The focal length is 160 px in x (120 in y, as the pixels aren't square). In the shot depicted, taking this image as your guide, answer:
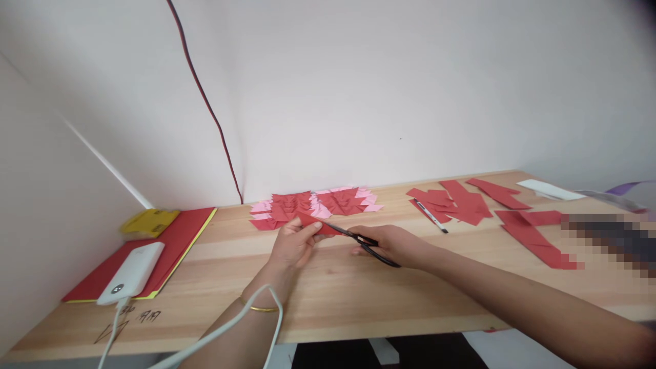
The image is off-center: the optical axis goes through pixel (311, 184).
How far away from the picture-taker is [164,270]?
379 mm

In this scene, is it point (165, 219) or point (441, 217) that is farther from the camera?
point (165, 219)

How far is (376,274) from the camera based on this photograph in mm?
302

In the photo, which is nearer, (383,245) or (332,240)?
(383,245)

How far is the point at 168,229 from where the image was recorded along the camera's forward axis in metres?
0.502

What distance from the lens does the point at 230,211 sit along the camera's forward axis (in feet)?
1.729

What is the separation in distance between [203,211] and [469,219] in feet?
2.465

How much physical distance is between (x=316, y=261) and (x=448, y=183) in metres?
0.481

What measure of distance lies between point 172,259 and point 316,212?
388 millimetres

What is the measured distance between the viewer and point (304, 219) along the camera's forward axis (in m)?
0.301

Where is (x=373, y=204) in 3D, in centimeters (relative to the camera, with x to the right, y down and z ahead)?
(17.0, 7.1, 44.2)

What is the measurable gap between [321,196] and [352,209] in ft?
0.344

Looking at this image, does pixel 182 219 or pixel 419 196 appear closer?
pixel 419 196

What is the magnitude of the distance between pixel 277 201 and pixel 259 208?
0.064 m

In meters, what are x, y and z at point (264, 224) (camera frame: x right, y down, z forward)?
(-0.129, 0.145, 0.448)

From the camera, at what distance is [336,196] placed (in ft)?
1.559

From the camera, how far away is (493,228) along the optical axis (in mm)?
345

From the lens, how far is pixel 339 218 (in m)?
0.425

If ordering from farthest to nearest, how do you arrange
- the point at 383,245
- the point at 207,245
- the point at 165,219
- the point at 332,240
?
1. the point at 165,219
2. the point at 207,245
3. the point at 332,240
4. the point at 383,245

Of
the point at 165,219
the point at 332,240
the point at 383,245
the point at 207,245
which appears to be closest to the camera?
the point at 383,245

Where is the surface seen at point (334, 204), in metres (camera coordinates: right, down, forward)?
(0.066, 0.076, 0.454)

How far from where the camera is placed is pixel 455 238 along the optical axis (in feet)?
1.104

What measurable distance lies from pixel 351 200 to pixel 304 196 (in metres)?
0.139
